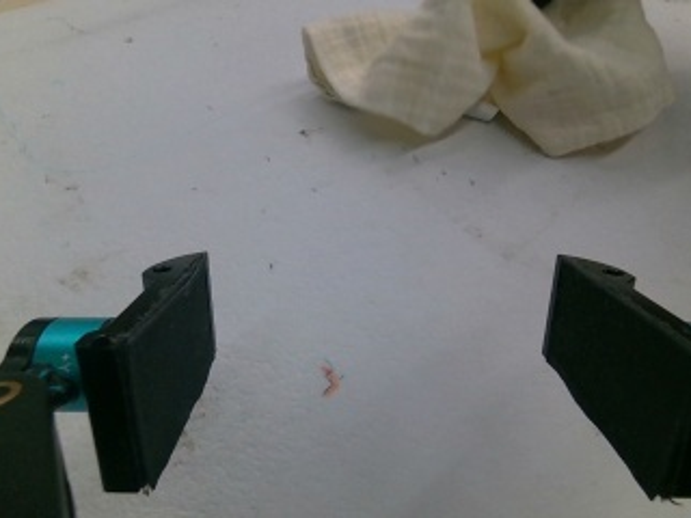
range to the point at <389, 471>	14.2cm.
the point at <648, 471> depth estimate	7.4cm.
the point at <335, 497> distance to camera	13.7cm.
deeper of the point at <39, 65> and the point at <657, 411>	The point at <39, 65>.
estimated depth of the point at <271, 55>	29.5cm.
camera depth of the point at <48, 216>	20.2cm.
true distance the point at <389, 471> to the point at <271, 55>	25.5cm.
